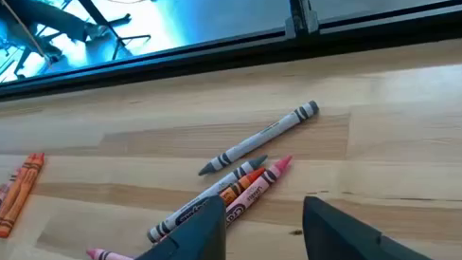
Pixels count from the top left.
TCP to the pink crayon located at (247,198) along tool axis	7.0 cm
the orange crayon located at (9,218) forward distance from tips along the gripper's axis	13.7 cm
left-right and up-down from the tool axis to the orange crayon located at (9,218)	Left 21.5 cm and down 9.1 cm
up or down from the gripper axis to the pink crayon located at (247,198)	Down
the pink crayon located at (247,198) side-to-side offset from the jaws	Left 0.6 cm
